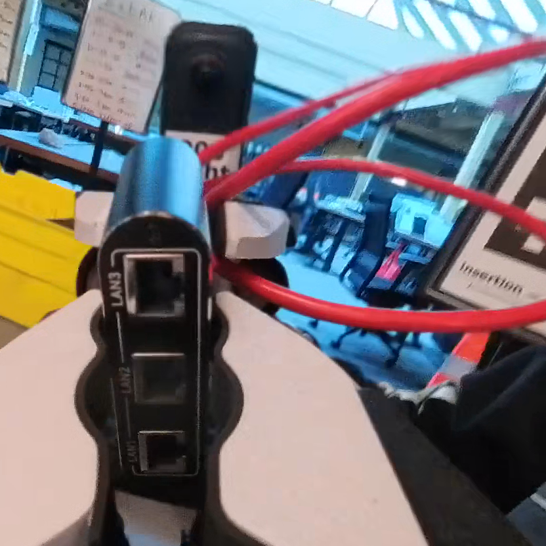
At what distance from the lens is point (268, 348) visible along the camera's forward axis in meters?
0.105

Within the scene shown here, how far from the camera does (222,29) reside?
10.39 inches

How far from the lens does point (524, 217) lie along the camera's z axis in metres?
0.235

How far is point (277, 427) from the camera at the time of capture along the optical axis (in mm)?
85

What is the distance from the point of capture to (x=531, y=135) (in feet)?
2.482

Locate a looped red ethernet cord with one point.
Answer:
(420, 323)

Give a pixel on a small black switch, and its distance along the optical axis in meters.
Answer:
(157, 361), 0.113 meters

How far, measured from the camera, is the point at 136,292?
10.7cm

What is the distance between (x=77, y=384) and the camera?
0.287 ft

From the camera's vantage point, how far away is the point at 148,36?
4.780 ft
